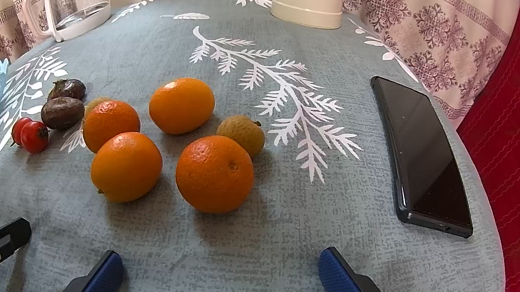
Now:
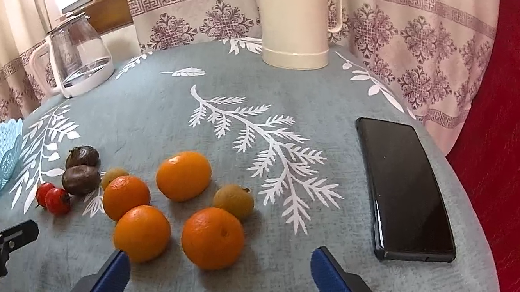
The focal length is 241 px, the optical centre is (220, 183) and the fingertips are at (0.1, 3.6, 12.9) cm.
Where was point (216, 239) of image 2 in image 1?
[222, 171]
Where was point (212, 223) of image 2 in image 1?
[218, 151]
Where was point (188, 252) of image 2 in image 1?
[184, 187]
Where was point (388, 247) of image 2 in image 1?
[411, 209]
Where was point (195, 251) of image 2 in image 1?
[194, 185]
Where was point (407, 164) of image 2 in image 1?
[423, 128]
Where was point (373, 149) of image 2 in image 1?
[390, 107]
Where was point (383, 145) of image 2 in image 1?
[400, 105]
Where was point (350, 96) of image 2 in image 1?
[364, 57]
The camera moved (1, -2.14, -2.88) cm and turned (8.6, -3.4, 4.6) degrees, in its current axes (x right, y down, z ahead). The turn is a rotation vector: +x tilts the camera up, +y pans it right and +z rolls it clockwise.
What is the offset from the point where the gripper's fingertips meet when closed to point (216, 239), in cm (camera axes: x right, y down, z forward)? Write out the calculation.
Match in image 1: (222, 171)
Lens distortion: small
Corrected for the turn = (222, 171) rotated by (-8.6, 3.4, -4.6) degrees = (237, 207)
Disparity in y = 207 - 239 = -32 px
Pixels from centre = 207 - 183 = 24 px
Depth = (focal length × move down - pixels from centre × move ahead) / disparity = (241 × (-2.14) - 24 × (-2.88)) / (-32) = (-515.74 - (-69.12)) / (-32) = -446.62 / (-32) = 14.0 cm
Right of the camera ≈ -0.2 cm
Down from the camera ≈ 3.4 cm
From the fingertips = (right, down, depth) - fingertips = (-0.2, 3.4, 14.0) - (0.1, 3.6, 12.9) = (-0.3, -0.2, 1.1) cm
Between the fingers? maybe
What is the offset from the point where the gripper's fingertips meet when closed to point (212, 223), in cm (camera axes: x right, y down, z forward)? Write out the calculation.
Match in image 1: (218, 151)
Lens distortion: small
Corrected for the turn = (218, 151) rotated by (-8.6, 3.4, -4.6) degrees = (231, 187)
Disparity in y = 187 - 223 = -36 px
Pixels from centre = 187 - 183 = 4 px
Depth = (focal length × move down - pixels from centre × move ahead) / disparity = (241 × (-2.14) - 4 × (-2.88)) / (-36) = (-515.74 - (-11.52)) / (-36) = -504.22 / (-36) = 14.0 cm
Right of the camera = (x - centre x) × depth / focal length = (212 - 220) × 14.0 / 241 = -0.5 cm
Down from the camera = (y - centre y) × depth / focal length = (223 - 183) × 14.0 / 241 = 2.3 cm
From the fingertips = (right, down, depth) - fingertips = (-0.5, 2.3, 14.0) - (0.1, 3.6, 12.9) = (-0.6, -1.3, 1.1) cm
Between the fingers? maybe
